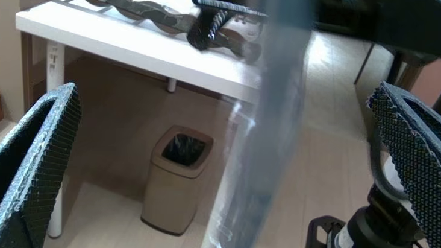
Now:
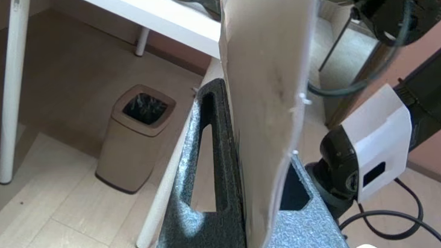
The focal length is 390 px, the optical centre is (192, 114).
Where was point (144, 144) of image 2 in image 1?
[186, 186]
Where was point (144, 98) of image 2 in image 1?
[182, 139]
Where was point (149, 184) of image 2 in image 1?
[194, 225]
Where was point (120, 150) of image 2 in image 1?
[163, 194]
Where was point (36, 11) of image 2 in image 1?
[69, 62]
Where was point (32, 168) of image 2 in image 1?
[80, 218]
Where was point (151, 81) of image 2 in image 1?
[186, 116]
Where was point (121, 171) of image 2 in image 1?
[166, 214]
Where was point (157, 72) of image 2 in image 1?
[191, 107]
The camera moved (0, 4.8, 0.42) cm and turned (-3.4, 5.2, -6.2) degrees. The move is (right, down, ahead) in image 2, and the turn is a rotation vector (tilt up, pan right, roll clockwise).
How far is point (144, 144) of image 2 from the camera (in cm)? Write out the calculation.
In image 1: (186, 186)
Lens distortion: small
With the camera's turn undone = (186, 186) rotated by (3.4, -5.2, 6.2) degrees = (144, 160)
Disparity in y = 160 - 144 = 16 px
Pixels from centre = 160 - 114 = 46 px
Depth = (focal length * move down - pixels from centre * move ahead) / disparity = (390 * 4.8 - 46 * 0.42) / 16 = (1872 - 19.32) / 16 = 1852.68 / 16 = 115.8 cm
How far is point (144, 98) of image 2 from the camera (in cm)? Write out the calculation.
In image 1: (182, 139)
Lens distortion: small
With the camera's turn undone = (182, 139) rotated by (3.4, -5.2, 6.2) degrees = (145, 113)
Disparity in y = 113 - 98 = 15 px
Pixels from centre = 113 - 114 = -1 px
Depth = (focal length * move down - pixels from centre * move ahead) / disparity = (390 * 4.8 - (-1) * 0.42) / 15 = (1872 - (-0.42)) / 15 = 1872.42 / 15 = 124.8 cm
